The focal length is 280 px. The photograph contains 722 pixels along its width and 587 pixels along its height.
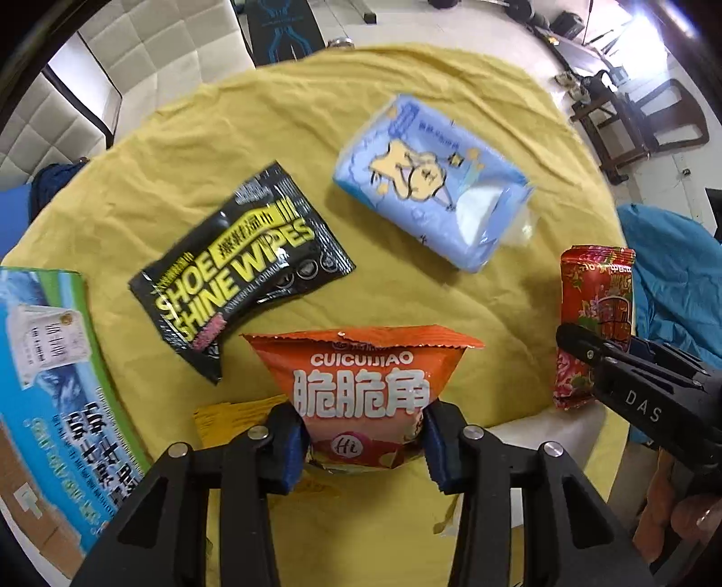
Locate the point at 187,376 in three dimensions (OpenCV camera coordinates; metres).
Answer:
(-0.121, 0.048, 0.161)

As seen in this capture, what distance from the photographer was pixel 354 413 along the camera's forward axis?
8.6cm

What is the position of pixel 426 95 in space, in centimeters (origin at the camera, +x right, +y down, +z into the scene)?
(5.2, -17.1, 17.2)

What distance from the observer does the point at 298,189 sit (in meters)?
0.162

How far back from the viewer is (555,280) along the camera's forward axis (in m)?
0.186

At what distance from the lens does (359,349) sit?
0.094 m

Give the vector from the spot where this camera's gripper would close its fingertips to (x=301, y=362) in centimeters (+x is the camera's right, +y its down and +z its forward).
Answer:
(-2.1, -1.6, -3.9)

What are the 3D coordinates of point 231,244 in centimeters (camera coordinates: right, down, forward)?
(-8.0, -3.8, 15.4)

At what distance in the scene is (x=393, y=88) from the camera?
0.553 ft

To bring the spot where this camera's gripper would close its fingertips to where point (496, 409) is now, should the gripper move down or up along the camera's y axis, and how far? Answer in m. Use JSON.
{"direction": "down", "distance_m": 0.044}

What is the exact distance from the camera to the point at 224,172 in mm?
158

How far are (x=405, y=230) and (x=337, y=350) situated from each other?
95 millimetres

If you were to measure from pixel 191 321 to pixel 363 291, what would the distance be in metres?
0.112

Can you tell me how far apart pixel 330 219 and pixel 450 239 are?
7.5 cm

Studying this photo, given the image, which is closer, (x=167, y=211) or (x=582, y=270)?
(x=582, y=270)

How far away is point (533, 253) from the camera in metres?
0.183

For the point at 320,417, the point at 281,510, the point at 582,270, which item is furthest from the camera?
the point at 281,510

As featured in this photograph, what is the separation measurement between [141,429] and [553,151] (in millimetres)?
436

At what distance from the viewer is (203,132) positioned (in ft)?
0.501

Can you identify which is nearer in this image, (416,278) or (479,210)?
(479,210)

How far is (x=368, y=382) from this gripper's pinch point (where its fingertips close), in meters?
0.042

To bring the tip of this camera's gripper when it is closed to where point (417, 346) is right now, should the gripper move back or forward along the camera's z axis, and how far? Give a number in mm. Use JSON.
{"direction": "back", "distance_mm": 35}

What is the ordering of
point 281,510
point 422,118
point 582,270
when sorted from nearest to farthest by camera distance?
point 582,270
point 422,118
point 281,510

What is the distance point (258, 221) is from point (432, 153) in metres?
0.116

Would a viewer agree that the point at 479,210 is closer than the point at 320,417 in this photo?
No

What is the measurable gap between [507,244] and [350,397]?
0.164 metres

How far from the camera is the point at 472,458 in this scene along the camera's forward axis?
0.067 metres
